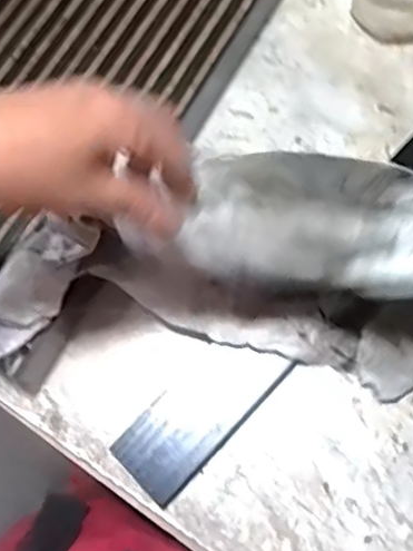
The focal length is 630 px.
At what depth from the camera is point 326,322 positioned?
45.1cm

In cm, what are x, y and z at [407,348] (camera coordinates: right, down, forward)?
(13.6, 4.8, 44.3)

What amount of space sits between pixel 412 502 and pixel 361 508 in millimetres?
34

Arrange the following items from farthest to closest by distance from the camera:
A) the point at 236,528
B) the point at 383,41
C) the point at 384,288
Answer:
the point at 383,41 > the point at 236,528 > the point at 384,288

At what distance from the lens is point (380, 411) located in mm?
453

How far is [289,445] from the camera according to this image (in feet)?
1.475

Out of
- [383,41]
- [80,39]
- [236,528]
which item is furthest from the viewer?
[383,41]

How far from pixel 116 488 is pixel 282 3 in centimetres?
41.5

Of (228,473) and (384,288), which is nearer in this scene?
(384,288)

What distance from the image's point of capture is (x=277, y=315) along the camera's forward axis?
1.477 ft

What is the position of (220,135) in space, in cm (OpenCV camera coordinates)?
(1.2, -11.6, 51.5)

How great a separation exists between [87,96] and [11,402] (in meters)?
0.267

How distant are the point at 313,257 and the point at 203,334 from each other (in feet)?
0.396

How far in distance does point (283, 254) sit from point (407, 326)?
14.0cm

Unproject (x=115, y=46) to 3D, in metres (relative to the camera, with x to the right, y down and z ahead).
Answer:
(-0.072, -0.181, 0.483)

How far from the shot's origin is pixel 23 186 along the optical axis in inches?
10.50

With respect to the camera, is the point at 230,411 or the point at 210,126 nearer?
the point at 230,411

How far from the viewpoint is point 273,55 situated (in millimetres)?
529

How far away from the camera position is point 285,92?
1.708 feet

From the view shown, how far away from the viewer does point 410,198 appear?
37.8 cm

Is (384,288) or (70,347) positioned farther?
(70,347)

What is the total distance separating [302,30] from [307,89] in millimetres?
60

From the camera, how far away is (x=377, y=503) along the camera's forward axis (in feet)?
1.438
